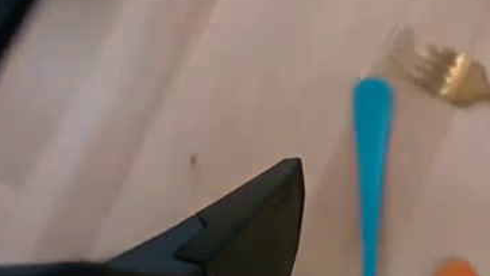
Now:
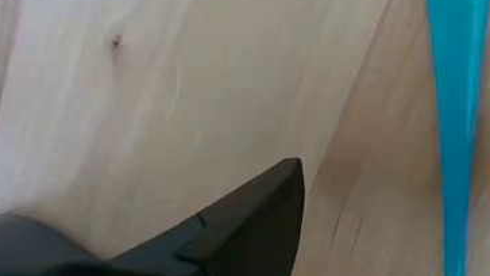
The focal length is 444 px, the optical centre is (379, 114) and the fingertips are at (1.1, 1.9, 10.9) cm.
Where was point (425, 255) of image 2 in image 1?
[353, 274]
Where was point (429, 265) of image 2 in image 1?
out of view
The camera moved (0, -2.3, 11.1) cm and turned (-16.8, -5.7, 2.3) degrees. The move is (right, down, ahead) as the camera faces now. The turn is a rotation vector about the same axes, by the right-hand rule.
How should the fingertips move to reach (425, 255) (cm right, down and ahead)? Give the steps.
Same point in image 1: (353, 274)
Lens distortion: small
Corrected for the turn = (353, 274) rotated by (16.8, 5.7, -2.3) degrees = (401, 137)
Parallax in y = 137 - 255 = -118 px
Pixels from centre = 137 - 114 = 23 px
Depth = (focal length × move down - pixels from centre × move ahead) / parallax = (444 × (-2.3) - 23 × 11.1) / (-118) = (-1021.2 - 255.3) / (-118) = -1276.5 / (-118) = 10.8 cm
Right of the camera = (x - centre x) × depth / focal length = (425 - 379) × 10.8 / 444 = 1.1 cm
Down from the camera = (y - centre y) × depth / focal length = (255 - 114) × 10.8 / 444 = 3.4 cm
Offset = (right, down, depth) - fingertips = (1.1, 3.4, 10.8) - (1.1, 1.9, 10.9) = (0.0, 1.5, -0.1) cm
Between the fingers? maybe
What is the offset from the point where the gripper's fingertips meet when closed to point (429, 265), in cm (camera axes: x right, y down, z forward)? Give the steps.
Same point in image 1: out of view, so can't triangulate
Depth ≈ 11.6 cm
Right of the camera = (x - centre x) × depth / focal length = (429 - 379) × 11.6 / 444 = 1.3 cm
Down from the camera = (y - centre y) × depth / focal length = (265 - 114) × 11.6 / 444 = 3.9 cm
Offset = (right, down, depth) - fingertips = (1.3, 3.9, 11.6) - (1.1, 1.9, 10.9) = (0.2, 2.0, 0.7) cm
Between the fingers? no
